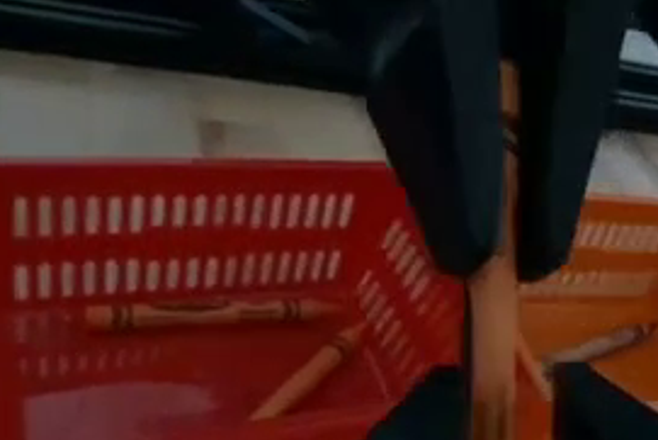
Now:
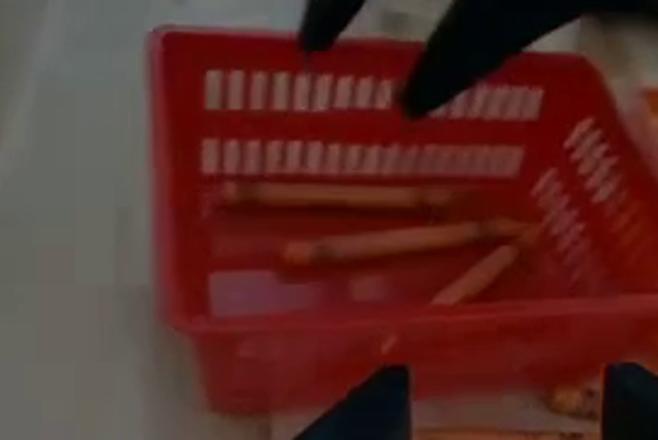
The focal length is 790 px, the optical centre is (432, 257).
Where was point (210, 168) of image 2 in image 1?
[21, 295]
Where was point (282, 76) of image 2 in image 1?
[93, 200]
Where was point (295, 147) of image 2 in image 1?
[111, 267]
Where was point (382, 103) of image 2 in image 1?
[198, 219]
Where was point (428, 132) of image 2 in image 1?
[247, 243]
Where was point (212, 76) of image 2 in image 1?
[20, 204]
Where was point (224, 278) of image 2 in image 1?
[36, 410]
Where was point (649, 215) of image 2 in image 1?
[458, 309]
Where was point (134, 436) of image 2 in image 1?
out of view
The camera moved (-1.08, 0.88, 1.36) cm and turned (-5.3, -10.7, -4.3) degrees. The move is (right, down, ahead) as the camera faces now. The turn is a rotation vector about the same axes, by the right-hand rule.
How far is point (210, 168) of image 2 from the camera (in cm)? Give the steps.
In image 1: (21, 295)
Lens distortion: small
With the camera's turn undone = (21, 295) rotated by (5.3, 10.7, 4.3) degrees = (194, 198)
Parallax in y = 198 - 168 = 30 px
Pixels from centre = 198 - 257 = -59 px
Depth = (focal length * move down - pixels from centre * move ahead) / parallax = (790 * 0.88 - (-59) * 1.36) / 30 = (695.2 - (-80.24)) / 30 = 775.44 / 30 = 25.8 cm
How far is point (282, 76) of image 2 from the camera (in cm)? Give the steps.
In image 1: (93, 200)
Lens distortion: small
With the camera's turn undone = (93, 200) rotated by (5.3, 10.7, 4.3) degrees = (261, 112)
Parallax in y = 112 - 76 = 36 px
Pixels from centre = 112 - 257 = -145 px
Depth = (focal length * move down - pixels from centre * move ahead) / parallax = (790 * 0.88 - (-145) * 1.36) / 36 = (695.2 - (-197.2)) / 36 = 892.4 / 36 = 24.8 cm
